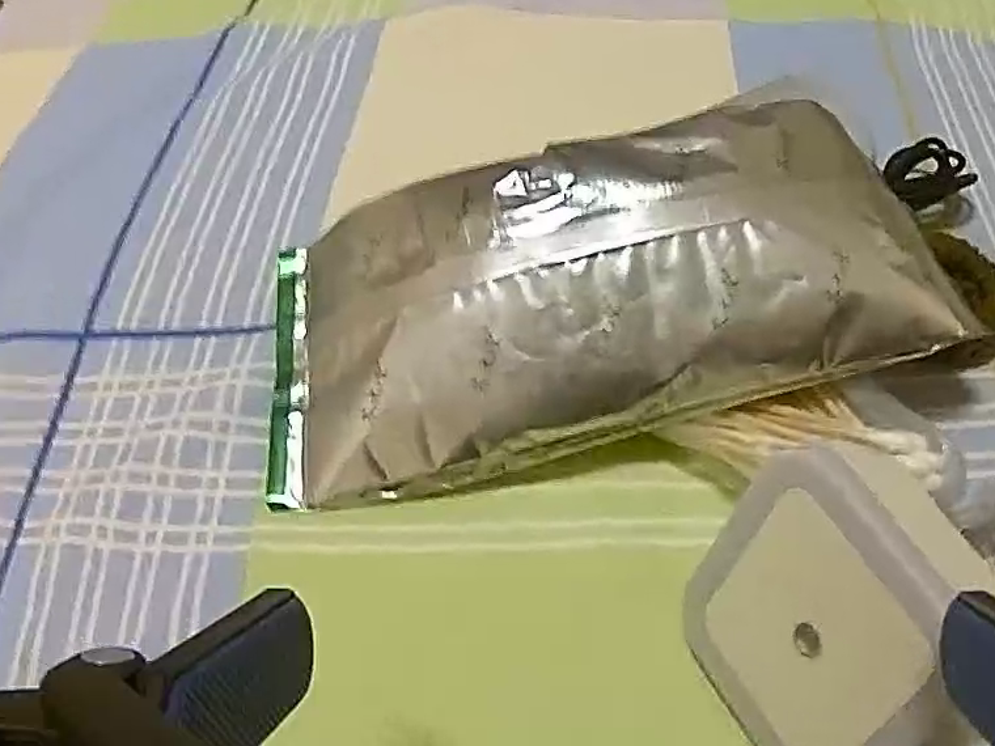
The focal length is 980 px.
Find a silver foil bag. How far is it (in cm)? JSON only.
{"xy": [506, 317], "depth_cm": 24.3}
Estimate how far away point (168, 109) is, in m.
0.35
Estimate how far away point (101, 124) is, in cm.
33.9
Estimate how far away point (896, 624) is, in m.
0.18
